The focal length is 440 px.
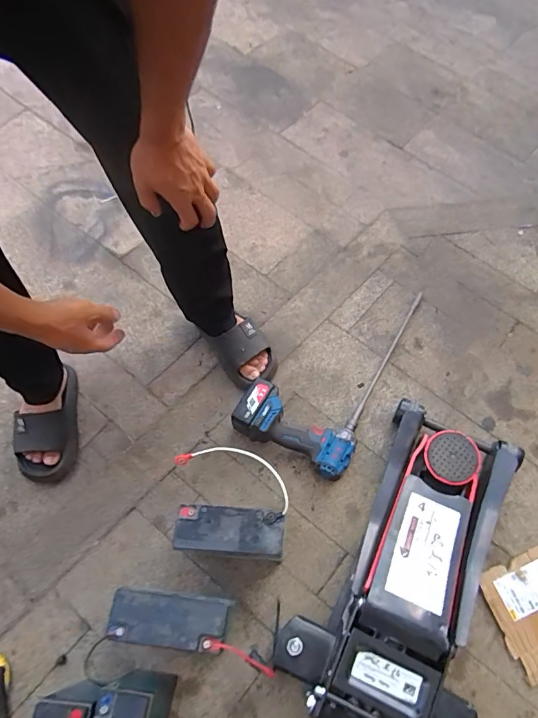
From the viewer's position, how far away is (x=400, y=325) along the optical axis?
1.039m

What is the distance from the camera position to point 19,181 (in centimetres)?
124.4

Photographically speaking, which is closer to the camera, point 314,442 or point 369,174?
point 314,442

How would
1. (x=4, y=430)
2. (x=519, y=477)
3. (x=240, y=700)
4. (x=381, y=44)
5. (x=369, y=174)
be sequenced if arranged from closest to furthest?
(x=240, y=700)
(x=519, y=477)
(x=4, y=430)
(x=369, y=174)
(x=381, y=44)

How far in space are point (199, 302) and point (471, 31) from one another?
1.348m

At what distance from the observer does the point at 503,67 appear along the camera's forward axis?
4.634ft

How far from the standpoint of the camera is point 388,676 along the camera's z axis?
59.4cm

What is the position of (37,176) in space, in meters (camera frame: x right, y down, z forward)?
(-0.585, -0.452, 1.251)

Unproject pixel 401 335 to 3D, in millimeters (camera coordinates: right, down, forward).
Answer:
(312, -49, 1026)

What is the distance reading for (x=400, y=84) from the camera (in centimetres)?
141.1

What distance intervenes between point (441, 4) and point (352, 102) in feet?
1.709

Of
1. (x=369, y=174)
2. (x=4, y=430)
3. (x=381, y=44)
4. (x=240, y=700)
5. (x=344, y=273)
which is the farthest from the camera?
(x=381, y=44)

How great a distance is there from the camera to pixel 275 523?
68.2 cm

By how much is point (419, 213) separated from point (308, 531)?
2.836 feet

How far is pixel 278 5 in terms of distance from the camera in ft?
5.022

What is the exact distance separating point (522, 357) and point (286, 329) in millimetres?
555

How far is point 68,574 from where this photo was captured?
2.634ft

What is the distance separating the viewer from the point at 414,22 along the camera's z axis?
4.973 ft

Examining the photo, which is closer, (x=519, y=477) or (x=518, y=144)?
(x=519, y=477)

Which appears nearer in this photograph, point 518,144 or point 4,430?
point 4,430

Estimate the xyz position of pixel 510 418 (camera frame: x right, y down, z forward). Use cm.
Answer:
(52.8, 13.3, 91.6)

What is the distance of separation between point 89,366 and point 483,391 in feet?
2.871

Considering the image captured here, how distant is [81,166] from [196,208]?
78.7cm
